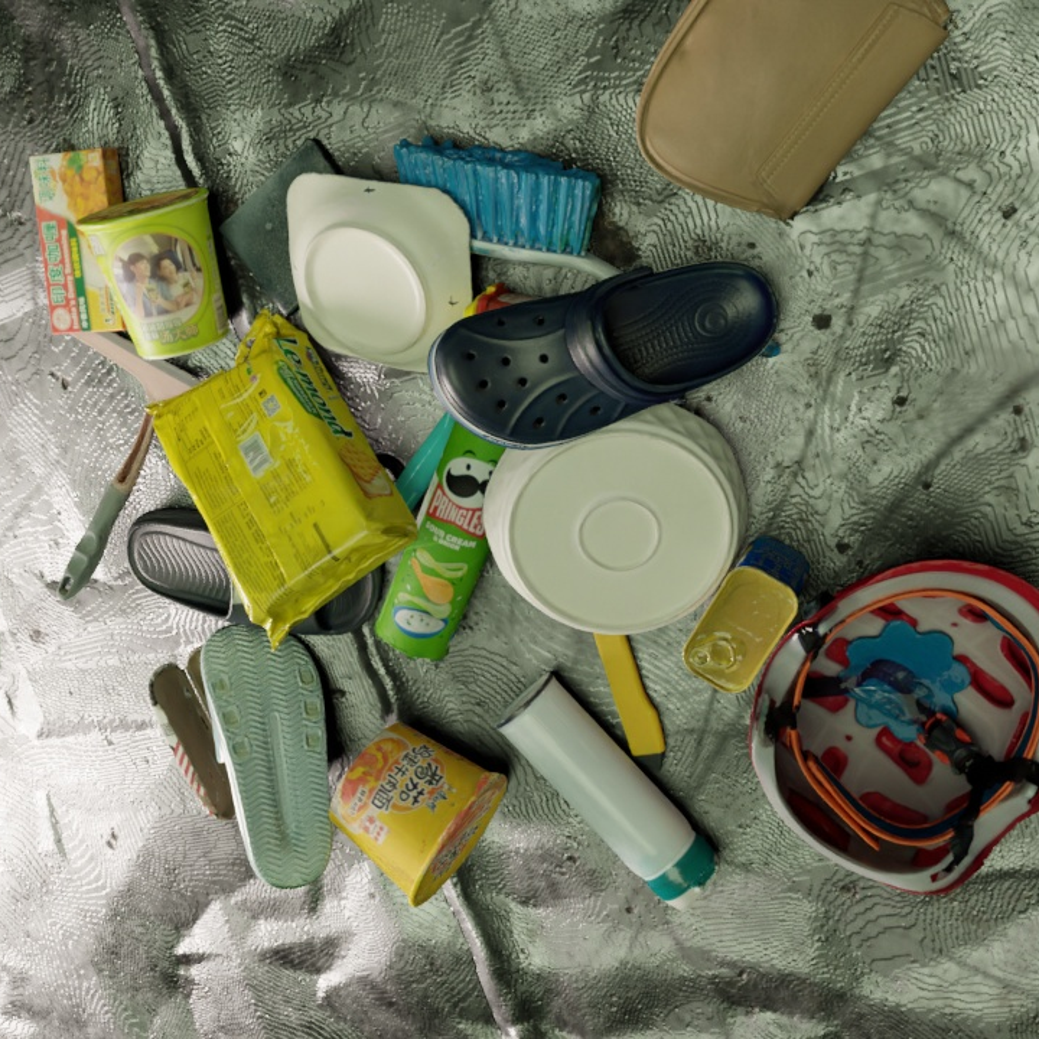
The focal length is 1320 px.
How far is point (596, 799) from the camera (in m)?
1.091
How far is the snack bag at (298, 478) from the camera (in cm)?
109.4
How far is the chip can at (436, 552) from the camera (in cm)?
109.7
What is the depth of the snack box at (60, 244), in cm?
116.2
